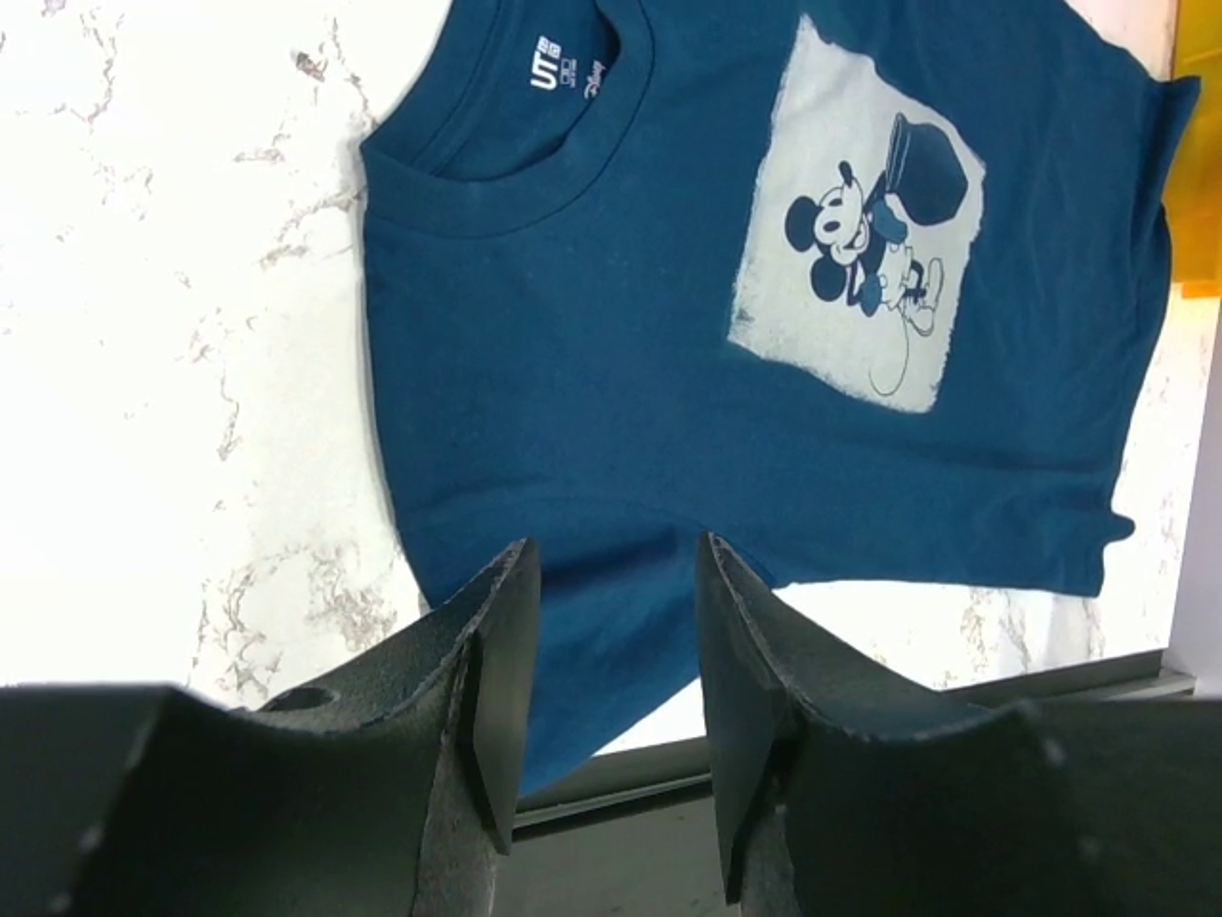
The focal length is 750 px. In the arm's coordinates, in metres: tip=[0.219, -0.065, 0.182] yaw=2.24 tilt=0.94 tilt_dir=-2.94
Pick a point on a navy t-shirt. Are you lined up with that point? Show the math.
Navy t-shirt: pixel (795, 277)
Going straight down, the gripper lands at: (386, 482)
Gap right in the image ~ 0.218 m
Gap up in the image ~ 0.099 m
Image right, in the arm's axes = (cos(yaw), sin(yaw)) = (cos(2.24), sin(2.24)) = (-0.620, 0.784)
Image up, in the arm's axes = (-sin(yaw), cos(yaw)) = (-0.784, -0.620)
Move = gap right * image right + gap up * image up = 0.218 * (-0.620, 0.784) + 0.099 * (-0.784, -0.620) = (-0.213, 0.110) m
Target = tip + move = (0.219, -0.065) + (-0.213, 0.110) = (0.006, 0.045) m
Length of the move = sqrt((-0.213)**2 + 0.110**2) = 0.240 m
Lined up (within 0.02 m)? 0.240 >= 0.02, so no
